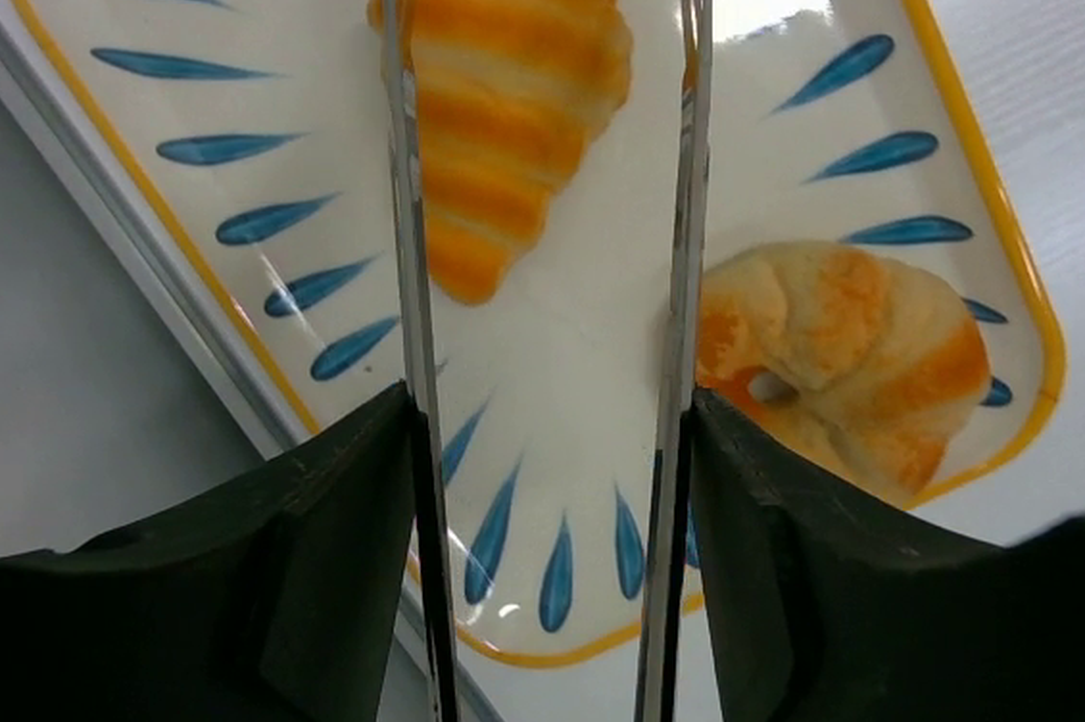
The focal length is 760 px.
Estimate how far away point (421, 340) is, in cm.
28.7
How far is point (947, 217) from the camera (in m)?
0.276
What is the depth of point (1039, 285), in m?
0.283
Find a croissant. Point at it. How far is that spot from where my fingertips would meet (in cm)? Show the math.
Where the fingertips would meet: pixel (553, 405), depth ≈ 14.9 cm
Croissant: pixel (517, 31), depth ≈ 21.6 cm
Ahead = object depth − fingertip depth = 21.6 − 14.9 = 6.7 cm
Right of the fingertips ≈ -1.3 cm
Down from the fingertips ≈ -9.9 cm
Total distance = √(ahead² + right² + down²) = √(6.7² + (-1.3)² + (-9.9)²) = 12.0 cm
